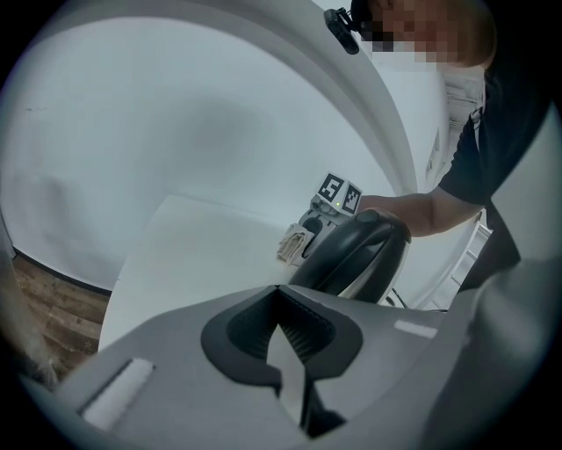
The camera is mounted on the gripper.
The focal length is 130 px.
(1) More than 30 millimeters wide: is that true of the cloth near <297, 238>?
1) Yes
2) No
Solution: 1) Yes
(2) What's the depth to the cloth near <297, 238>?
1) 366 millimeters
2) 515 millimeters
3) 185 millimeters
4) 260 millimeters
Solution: 4) 260 millimeters
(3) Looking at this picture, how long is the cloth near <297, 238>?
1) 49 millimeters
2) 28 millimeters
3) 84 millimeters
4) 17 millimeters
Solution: 3) 84 millimeters
